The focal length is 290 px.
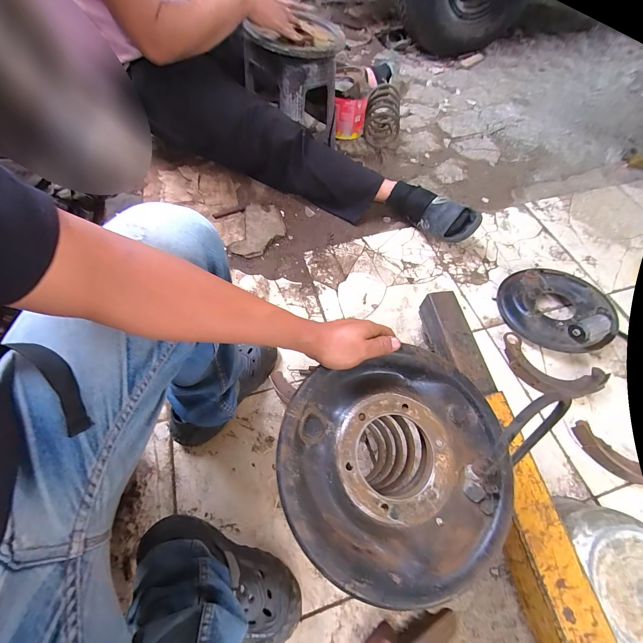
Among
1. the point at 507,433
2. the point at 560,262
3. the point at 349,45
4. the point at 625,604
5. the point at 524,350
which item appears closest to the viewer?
the point at 507,433

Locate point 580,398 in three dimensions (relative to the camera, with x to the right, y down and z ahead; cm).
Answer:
(59.4, 17.8, 66.6)

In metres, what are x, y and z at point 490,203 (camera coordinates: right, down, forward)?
(0.579, -0.405, 0.994)

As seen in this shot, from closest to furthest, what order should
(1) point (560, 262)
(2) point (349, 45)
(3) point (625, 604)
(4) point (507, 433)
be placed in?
(4) point (507, 433) → (3) point (625, 604) → (1) point (560, 262) → (2) point (349, 45)

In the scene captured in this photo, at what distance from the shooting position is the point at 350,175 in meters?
0.877

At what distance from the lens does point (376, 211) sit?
957mm

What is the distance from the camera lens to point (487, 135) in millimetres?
1193

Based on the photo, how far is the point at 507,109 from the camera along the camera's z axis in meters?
1.238

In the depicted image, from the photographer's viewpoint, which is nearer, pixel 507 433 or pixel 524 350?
pixel 507 433

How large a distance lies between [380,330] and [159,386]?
0.280 metres

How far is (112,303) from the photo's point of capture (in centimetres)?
24.2

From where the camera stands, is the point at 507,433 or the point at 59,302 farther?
the point at 507,433

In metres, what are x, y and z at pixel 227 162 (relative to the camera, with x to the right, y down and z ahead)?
(-0.328, -0.555, 1.014)

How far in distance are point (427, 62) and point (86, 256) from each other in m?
1.774

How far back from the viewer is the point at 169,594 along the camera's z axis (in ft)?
1.241

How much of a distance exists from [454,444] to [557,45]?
2.264 m

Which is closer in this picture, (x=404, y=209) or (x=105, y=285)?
(x=105, y=285)

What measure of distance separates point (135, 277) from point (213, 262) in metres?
0.114

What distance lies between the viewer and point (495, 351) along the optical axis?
0.741 metres

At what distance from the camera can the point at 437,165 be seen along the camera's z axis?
1097 millimetres

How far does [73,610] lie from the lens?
9.18 inches

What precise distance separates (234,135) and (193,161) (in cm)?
21.8

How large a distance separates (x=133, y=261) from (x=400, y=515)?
369mm
